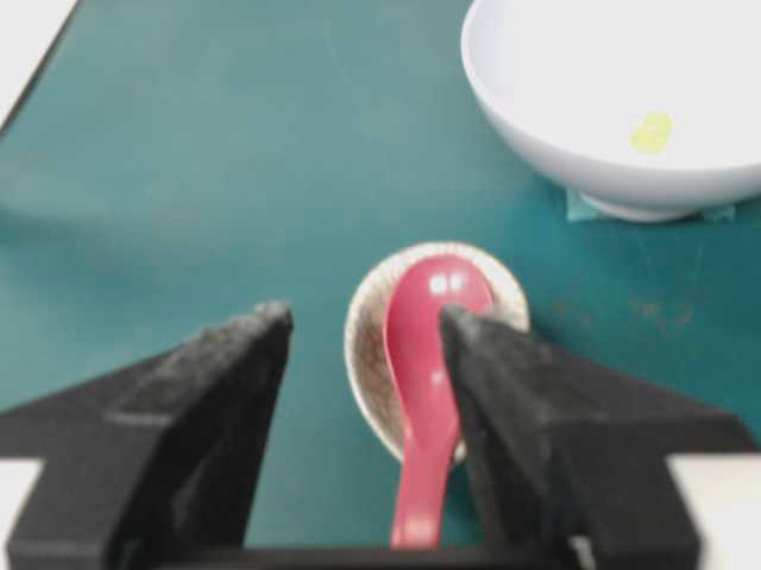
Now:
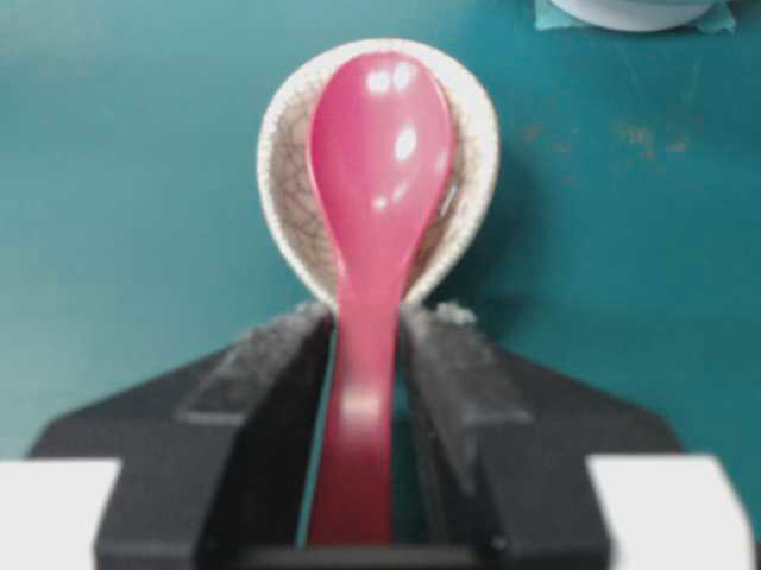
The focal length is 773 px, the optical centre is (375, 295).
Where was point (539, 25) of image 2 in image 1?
[570, 218]
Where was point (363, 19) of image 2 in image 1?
[428, 216]
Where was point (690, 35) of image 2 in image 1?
[696, 223]
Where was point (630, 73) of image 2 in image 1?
[646, 256]
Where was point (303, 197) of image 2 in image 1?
[379, 366]
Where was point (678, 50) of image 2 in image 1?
[686, 236]
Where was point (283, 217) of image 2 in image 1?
[363, 385]
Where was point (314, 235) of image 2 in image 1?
[386, 396]
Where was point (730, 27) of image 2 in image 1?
[730, 215]
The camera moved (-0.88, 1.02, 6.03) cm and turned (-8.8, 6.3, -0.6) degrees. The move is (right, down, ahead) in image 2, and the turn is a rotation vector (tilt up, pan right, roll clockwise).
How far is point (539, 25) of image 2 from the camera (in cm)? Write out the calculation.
In image 1: (570, 218)
Lens distortion: small
With the camera's turn undone = (570, 218) rotated by (8.8, -6.3, 0.6) degrees = (487, 100)
Parallax in y = 100 − 25 = 75 px
Pixels from centre = 100 − 295 = -195 px
Depth = (focal length × move down − pixels from centre × move ahead) / parallax = (773 × 1.02 − (-195) × 6.03) / 75 = (788.46 − (-1175.85)) / 75 = 1964.31 / 75 = 26.2 cm
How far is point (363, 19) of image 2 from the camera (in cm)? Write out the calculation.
In image 1: (428, 216)
Lens distortion: small
With the camera's turn undone = (428, 216) rotated by (8.8, -6.3, 0.6) degrees = (345, 93)
Parallax in y = 93 − 19 = 74 px
Pixels from centre = 93 − 295 = -202 px
Depth = (focal length × move down − pixels from centre × move ahead) / parallax = (773 × 1.02 − (-202) × 6.03) / 74 = (788.46 − (-1218.06)) / 74 = 2006.52 / 74 = 27.1 cm
